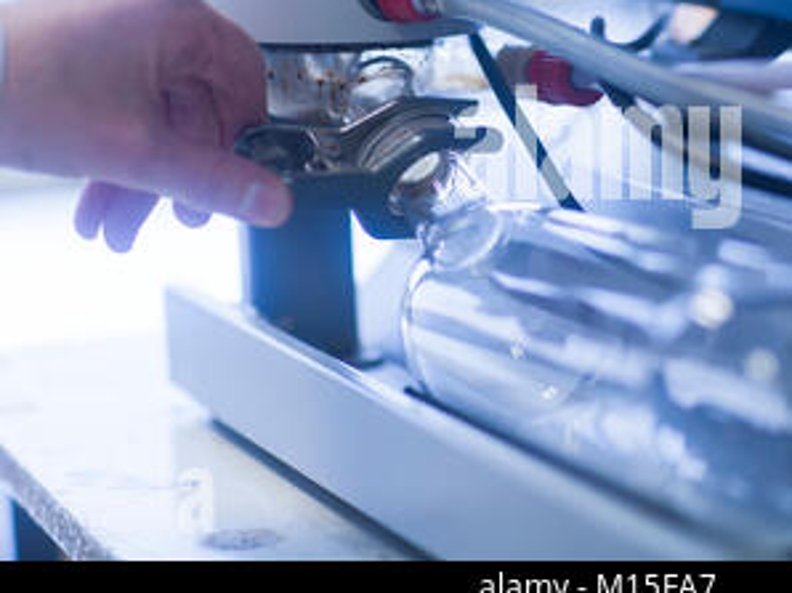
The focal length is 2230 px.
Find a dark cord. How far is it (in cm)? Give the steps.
Pixel: (522, 126)
Endpoints: (471, 35), (575, 211)
Span in pixels = sqrt((575 - 471)**2 + (211 - 35)**2) = 204 px
Physical span ~ 10.0 cm
Depth = focal length * physical span / span in pixels = 2230 * 10.0 / 204 = 109.3 cm
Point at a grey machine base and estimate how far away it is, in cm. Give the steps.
Pixel: (402, 448)
Endpoints: (168, 336), (732, 554)
Span in pixels = sqrt((732 - 168)**2 + (554 - 336)**2) = 605 px
Physical span ~ 26.3 cm
Depth = focal length * physical span / span in pixels = 2230 * 26.3 / 605 = 96.9 cm
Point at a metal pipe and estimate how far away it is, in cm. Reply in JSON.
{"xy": [750, 105], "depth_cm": 87.1}
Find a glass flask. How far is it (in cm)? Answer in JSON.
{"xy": [639, 362], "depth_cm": 95.4}
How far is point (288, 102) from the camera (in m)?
1.097
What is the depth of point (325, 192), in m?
1.018
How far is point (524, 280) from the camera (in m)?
1.066
